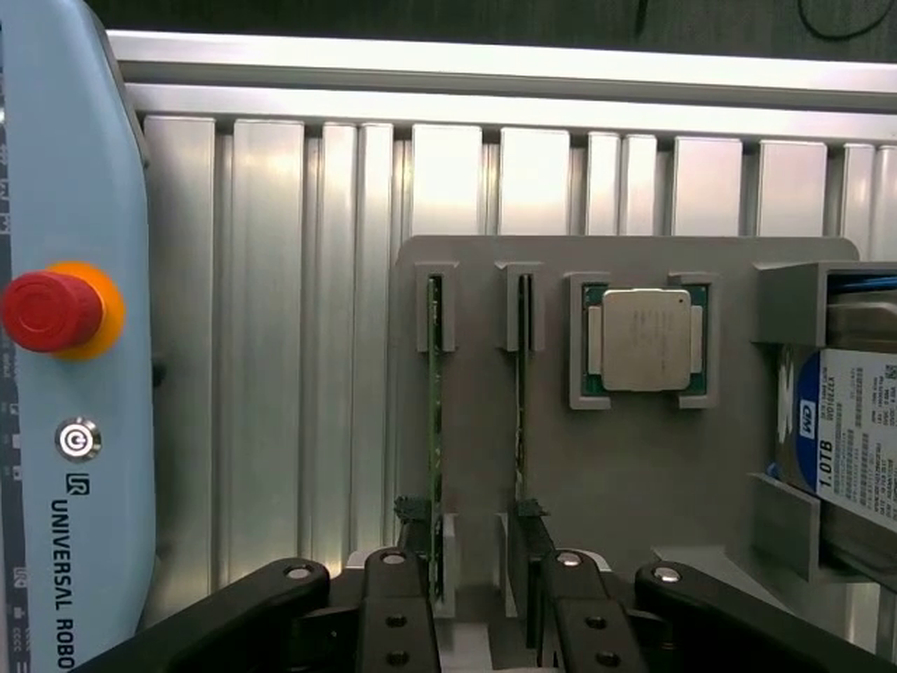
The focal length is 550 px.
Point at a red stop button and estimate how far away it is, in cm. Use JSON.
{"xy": [51, 309], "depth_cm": 18.9}
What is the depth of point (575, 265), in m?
0.24
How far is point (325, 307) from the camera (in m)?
0.25
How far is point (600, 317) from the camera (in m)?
0.23
